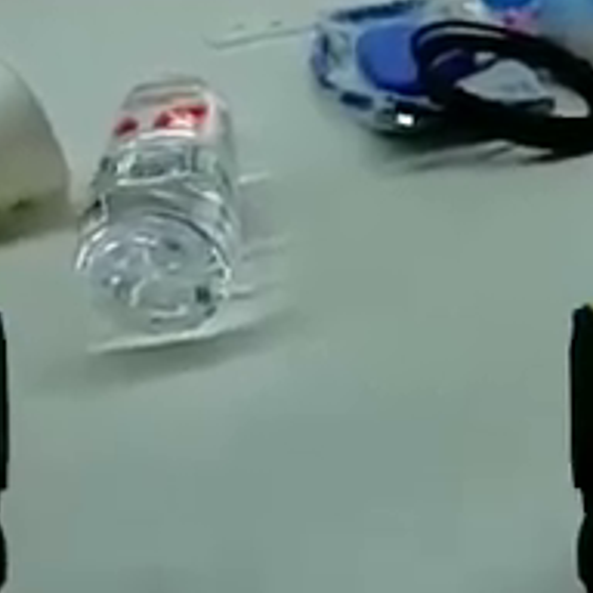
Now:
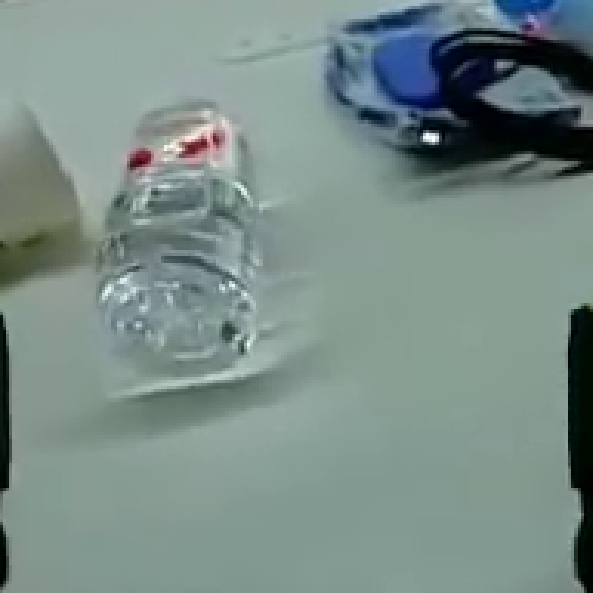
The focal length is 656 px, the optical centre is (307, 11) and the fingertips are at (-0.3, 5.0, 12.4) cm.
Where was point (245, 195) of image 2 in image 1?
[225, 169]
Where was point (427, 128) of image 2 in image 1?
[402, 111]
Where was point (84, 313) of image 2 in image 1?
[66, 270]
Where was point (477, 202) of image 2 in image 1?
[453, 183]
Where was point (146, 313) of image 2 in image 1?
[124, 268]
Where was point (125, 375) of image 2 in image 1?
[103, 328]
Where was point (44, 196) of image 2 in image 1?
[35, 162]
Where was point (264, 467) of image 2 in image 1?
[233, 418]
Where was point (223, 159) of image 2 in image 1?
[205, 130]
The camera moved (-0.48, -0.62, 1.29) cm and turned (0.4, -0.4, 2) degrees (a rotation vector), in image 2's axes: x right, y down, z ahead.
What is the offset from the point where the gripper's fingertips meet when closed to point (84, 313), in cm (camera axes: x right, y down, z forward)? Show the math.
Same point in image 1: (66, 270)
Lens distortion: too large to triangulate
Depth ≈ 23.4 cm
Right of the camera ≈ -9.0 cm
Down from the camera ≈ 12.2 cm
From the fingertips = (right, down, depth) − fingertips = (-9.0, 12.2, 23.4) − (-0.3, 5.0, 12.4) = (-8.7, 7.2, 11.0) cm
If I closed now, would that point be between the fingertips? no
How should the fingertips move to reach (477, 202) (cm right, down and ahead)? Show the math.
Same point in image 1: (453, 183)
Lens distortion: too large to triangulate
Depth ≈ 28.4 cm
Right of the camera ≈ 7.8 cm
Down from the camera ≈ 8.7 cm
From the fingertips = (right, down, depth) − fingertips = (7.8, 8.7, 28.4) − (-0.3, 5.0, 12.4) = (8.1, 3.7, 16.0) cm
If I closed now, would that point be between the fingertips? no
